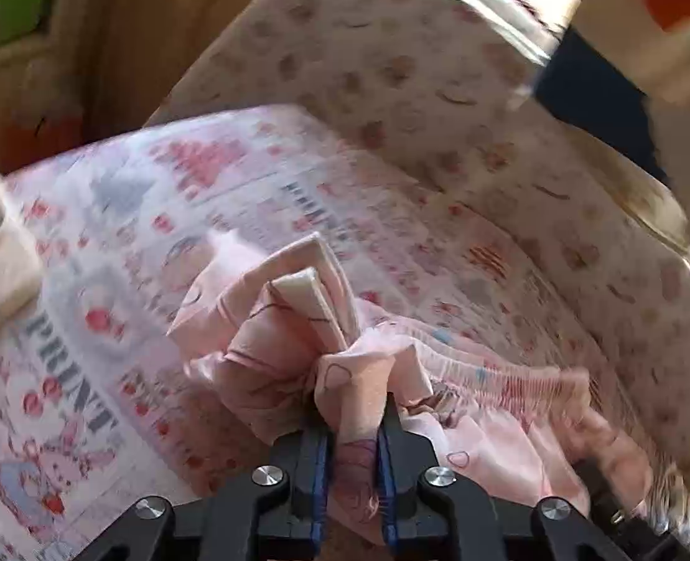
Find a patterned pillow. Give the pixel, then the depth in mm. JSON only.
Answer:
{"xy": [411, 50], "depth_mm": 312}

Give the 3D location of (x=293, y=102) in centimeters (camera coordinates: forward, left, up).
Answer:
(40.5, 5.9, 20.5)

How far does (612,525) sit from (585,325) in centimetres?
28.0

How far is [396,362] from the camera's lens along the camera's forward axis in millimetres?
116

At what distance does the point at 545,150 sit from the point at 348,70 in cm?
20.8

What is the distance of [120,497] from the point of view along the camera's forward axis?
9.6cm

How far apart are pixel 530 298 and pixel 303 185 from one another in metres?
0.219

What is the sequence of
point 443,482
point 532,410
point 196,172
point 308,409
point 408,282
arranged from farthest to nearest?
point 408,282 > point 196,172 > point 532,410 > point 308,409 > point 443,482

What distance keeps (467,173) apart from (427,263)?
132 millimetres

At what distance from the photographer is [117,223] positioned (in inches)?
6.03

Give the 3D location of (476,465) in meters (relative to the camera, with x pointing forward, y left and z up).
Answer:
(0.122, -0.048, -0.066)

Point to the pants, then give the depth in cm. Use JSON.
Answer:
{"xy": [323, 337], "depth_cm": 11.0}

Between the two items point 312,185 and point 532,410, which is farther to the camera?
point 312,185

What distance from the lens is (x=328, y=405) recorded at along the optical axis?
0.103m

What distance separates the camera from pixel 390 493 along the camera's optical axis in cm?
7.4

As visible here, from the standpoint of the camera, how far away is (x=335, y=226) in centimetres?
23.3

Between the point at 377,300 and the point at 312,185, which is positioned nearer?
the point at 377,300

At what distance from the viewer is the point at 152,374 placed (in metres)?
0.128

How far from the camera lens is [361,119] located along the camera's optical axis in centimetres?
37.5

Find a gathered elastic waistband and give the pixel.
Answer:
[510, 379]

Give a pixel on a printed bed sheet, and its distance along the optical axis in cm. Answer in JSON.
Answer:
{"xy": [57, 360], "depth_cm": 10.9}
